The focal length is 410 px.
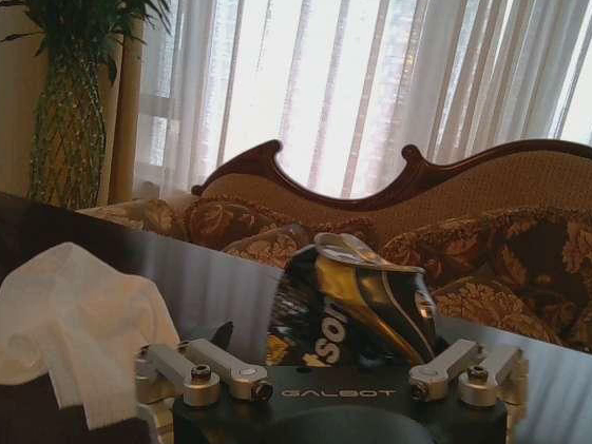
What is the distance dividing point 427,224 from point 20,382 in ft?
4.638

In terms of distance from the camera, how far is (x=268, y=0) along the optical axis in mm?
2220

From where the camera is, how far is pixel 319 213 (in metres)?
1.598

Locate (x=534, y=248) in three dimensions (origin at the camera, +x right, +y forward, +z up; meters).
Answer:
(0.709, 1.207, -0.079)

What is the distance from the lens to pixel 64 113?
5.941ft

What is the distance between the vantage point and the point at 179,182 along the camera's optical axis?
8.377 feet

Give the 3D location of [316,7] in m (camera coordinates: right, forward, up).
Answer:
(0.103, 2.151, 1.103)

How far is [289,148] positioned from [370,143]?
444mm

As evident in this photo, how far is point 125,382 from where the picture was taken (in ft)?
0.660

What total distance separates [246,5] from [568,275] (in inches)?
79.37

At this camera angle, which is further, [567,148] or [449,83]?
[449,83]

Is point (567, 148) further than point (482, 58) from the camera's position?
No

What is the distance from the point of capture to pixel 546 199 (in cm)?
136.6

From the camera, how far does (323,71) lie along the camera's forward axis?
218.6 cm

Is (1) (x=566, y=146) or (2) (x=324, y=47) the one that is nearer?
(1) (x=566, y=146)

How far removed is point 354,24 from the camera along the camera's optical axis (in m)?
2.106

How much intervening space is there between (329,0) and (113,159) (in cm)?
153.1
